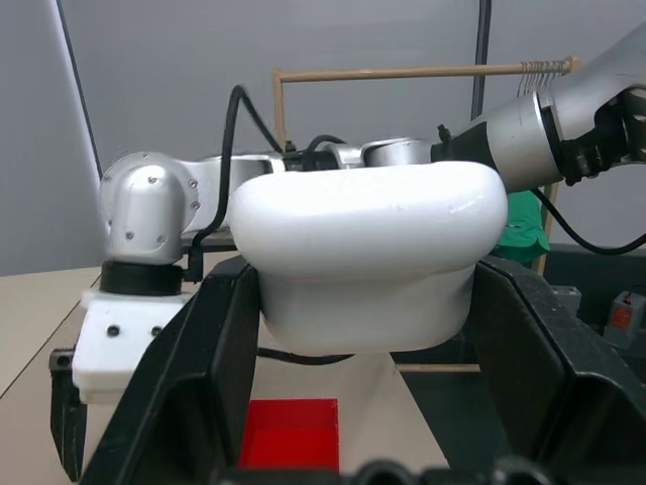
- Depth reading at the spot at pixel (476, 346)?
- 3.6 in
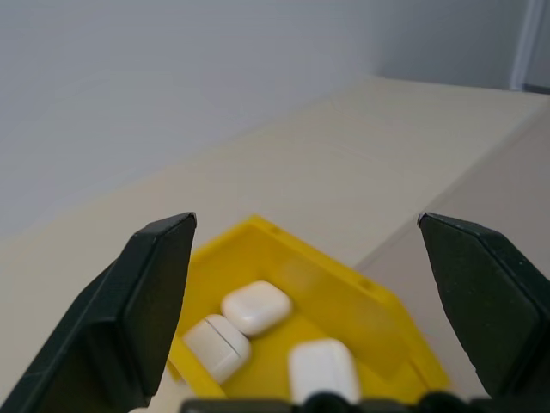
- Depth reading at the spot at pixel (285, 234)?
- 9.9 in
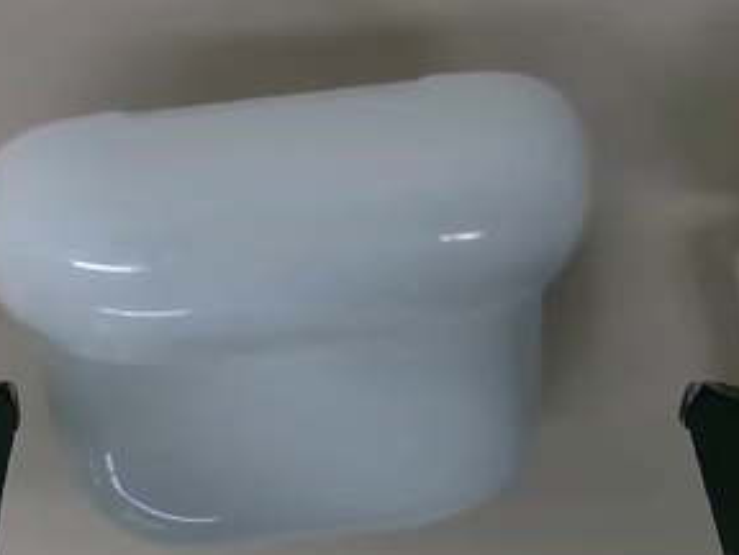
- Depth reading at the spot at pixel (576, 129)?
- 3.4 in
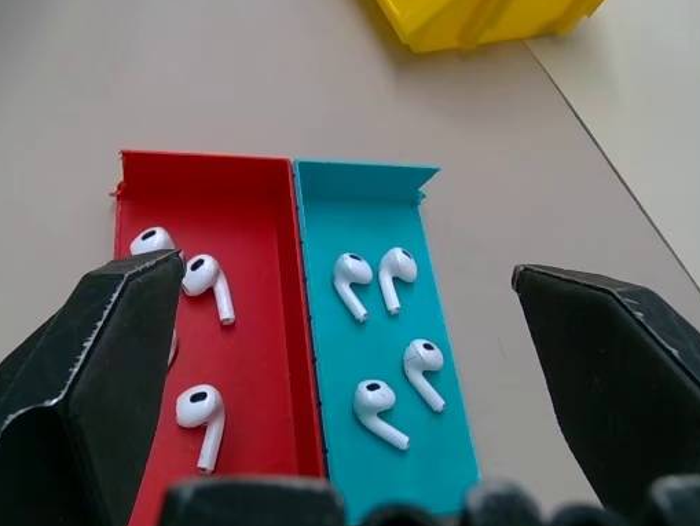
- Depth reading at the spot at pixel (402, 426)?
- 8.8 in
